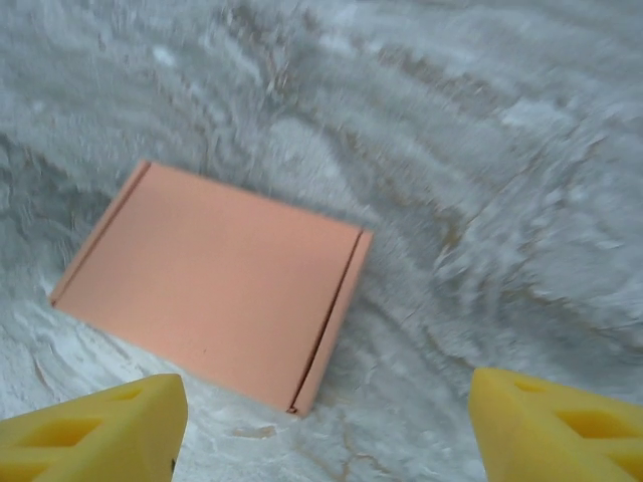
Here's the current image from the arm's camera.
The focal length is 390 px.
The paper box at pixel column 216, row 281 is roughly 10.2 centimeters across.
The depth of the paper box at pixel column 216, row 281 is 21.0 centimeters.
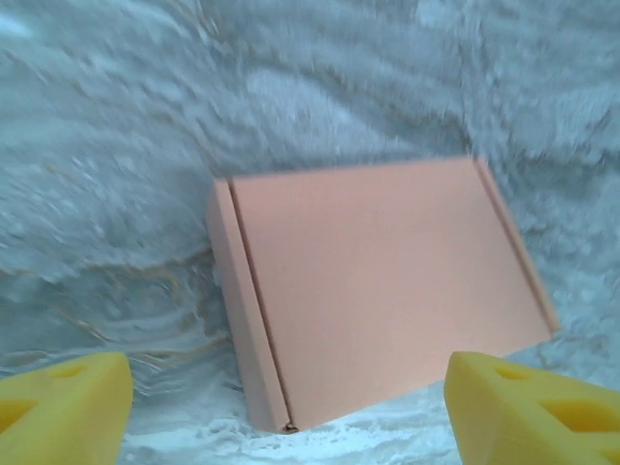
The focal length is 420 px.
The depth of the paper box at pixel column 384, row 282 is 18.3 centimeters.
